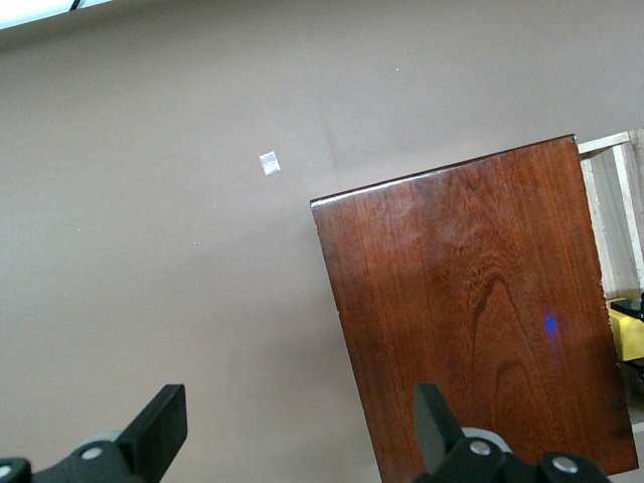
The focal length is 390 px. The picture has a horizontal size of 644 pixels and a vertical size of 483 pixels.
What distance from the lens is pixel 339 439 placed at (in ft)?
2.02

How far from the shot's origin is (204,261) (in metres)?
0.60

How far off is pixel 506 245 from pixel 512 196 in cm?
4.6

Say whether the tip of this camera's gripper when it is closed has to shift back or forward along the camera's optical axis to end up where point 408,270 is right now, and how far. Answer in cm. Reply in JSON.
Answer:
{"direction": "forward", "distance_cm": 21.5}

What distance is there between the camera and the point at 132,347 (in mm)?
616

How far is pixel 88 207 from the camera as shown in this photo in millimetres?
597

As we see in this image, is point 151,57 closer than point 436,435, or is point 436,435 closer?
point 436,435

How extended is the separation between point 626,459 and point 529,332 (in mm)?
164

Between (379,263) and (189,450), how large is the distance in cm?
48.5

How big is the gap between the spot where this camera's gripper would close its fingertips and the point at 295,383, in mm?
474

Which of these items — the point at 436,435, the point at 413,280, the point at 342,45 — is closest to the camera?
the point at 436,435

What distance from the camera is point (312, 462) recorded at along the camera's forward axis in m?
0.62

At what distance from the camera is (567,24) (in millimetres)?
546

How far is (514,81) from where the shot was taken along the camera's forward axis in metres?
0.56

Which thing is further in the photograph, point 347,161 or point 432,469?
point 347,161

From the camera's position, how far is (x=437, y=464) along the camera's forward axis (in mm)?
117

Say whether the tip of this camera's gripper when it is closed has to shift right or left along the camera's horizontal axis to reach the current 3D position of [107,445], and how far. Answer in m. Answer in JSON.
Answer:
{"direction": "left", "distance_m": 0.051}

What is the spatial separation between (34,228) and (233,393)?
0.41 metres

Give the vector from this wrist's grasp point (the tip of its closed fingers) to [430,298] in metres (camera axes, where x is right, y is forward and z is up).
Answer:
(0.113, 0.216, 0.011)

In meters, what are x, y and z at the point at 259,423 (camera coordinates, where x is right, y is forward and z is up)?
(-0.105, 0.619, -0.283)

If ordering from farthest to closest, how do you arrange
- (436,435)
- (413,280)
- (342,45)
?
(342,45), (413,280), (436,435)

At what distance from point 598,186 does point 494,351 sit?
23.3 cm

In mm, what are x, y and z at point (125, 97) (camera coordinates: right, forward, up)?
(-299, 579, 223)

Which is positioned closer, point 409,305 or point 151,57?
point 409,305

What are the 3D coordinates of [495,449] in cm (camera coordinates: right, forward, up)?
(4.5, 10.2, -5.4)

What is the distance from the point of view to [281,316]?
0.60m

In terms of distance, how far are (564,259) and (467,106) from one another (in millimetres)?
288
